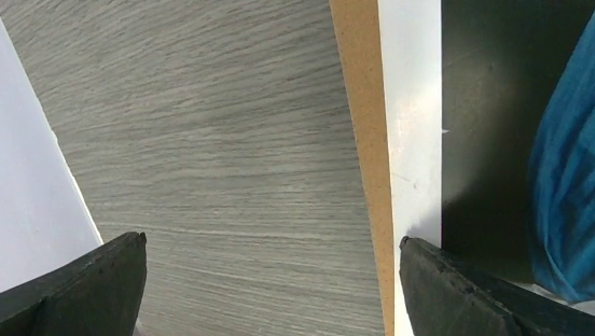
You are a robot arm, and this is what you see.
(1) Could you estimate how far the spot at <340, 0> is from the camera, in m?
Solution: 0.128 m
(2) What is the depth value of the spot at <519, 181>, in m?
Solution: 0.120 m
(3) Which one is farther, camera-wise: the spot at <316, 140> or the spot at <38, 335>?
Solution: the spot at <316, 140>
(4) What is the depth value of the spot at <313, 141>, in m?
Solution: 0.161 m
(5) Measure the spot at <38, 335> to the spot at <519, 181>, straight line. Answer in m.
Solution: 0.113 m
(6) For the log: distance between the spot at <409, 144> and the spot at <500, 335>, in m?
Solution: 0.061 m
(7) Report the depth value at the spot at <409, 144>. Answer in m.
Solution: 0.132 m
